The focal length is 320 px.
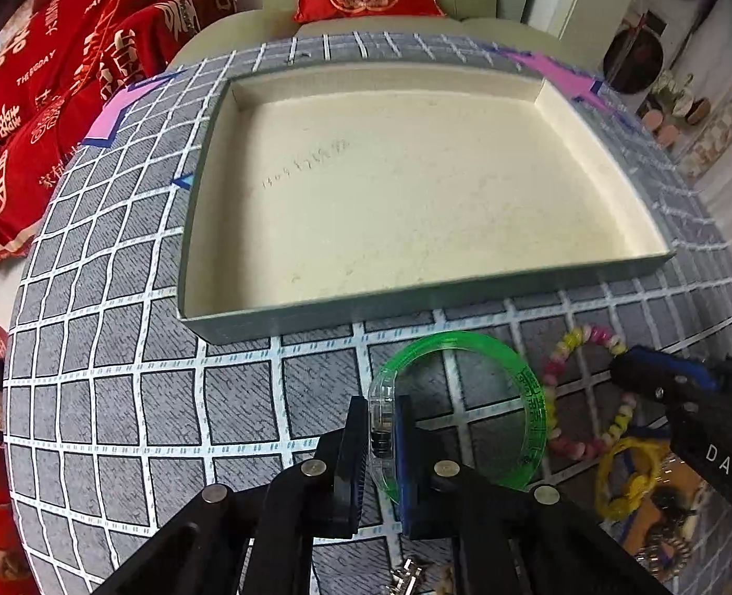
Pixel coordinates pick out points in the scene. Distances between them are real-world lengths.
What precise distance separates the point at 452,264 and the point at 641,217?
0.528 feet

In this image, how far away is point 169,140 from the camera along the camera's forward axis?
0.699 ft

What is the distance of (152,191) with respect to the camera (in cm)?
18.7

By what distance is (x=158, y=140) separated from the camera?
0.710 feet

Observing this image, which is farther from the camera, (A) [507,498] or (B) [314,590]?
(B) [314,590]

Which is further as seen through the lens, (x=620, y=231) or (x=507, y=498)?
(x=620, y=231)

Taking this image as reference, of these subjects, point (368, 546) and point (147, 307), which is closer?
point (368, 546)

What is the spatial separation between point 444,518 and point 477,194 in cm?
17.6

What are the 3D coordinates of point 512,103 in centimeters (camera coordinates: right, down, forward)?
(13.6, -19.0, 24.4)

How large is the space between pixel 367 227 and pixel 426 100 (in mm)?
150

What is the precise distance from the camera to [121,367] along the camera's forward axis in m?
0.134

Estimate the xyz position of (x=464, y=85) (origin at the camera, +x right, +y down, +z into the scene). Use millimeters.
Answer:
(85, -194, 236)

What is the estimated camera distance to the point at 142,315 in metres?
0.148

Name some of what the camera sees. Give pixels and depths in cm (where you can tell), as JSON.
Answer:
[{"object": "yellow bracelet", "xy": [634, 478]}, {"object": "clear green bangle", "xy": [529, 393]}, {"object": "shallow cream-lined tray", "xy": [405, 300], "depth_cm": 13.2}]

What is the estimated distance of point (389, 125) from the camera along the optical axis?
20.9 cm

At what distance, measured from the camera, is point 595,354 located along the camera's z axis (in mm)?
145

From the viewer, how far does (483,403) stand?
13.4 centimetres

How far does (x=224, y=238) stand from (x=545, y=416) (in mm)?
183
